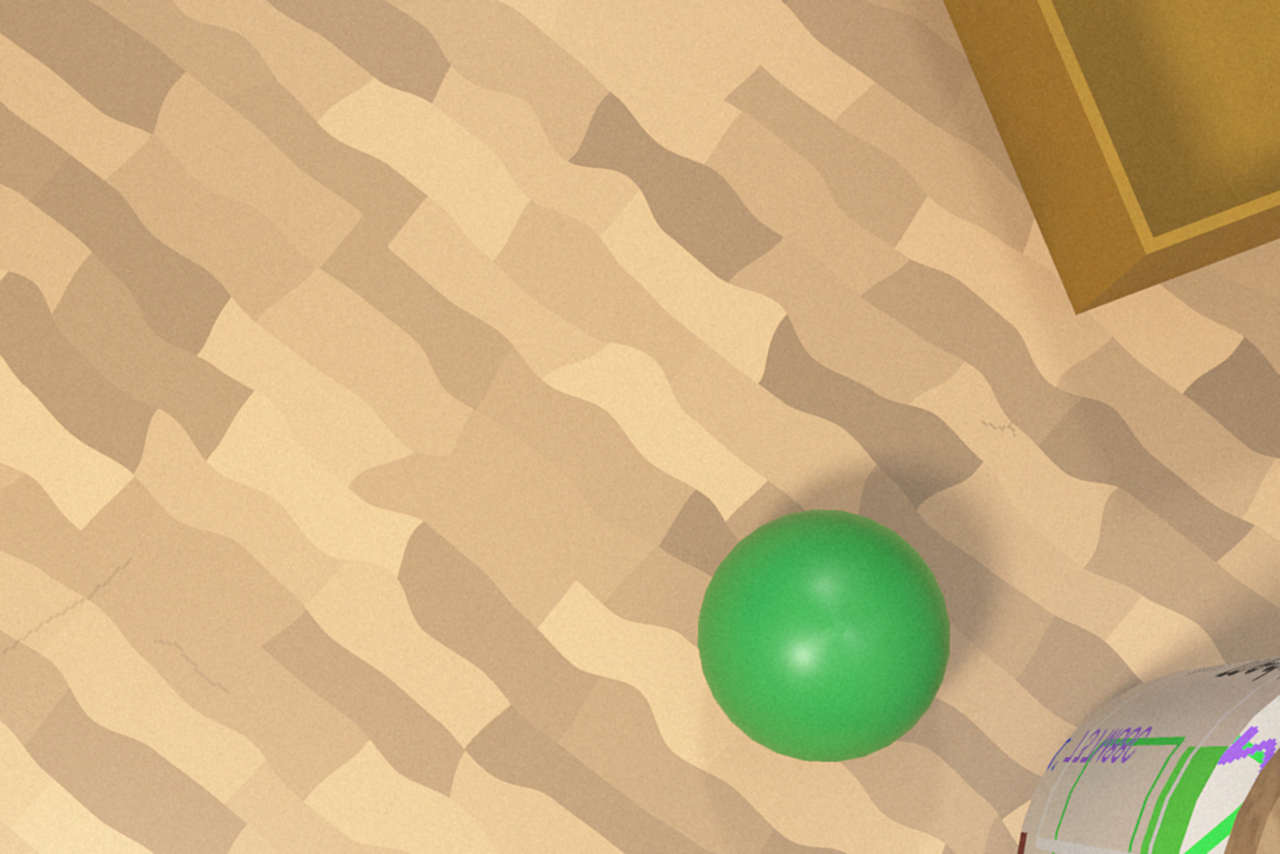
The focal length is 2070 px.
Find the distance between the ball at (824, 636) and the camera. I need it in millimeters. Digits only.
307
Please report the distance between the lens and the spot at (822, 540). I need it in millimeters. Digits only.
315
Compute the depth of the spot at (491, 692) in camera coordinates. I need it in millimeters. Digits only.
344
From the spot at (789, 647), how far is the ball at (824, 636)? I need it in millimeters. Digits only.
6
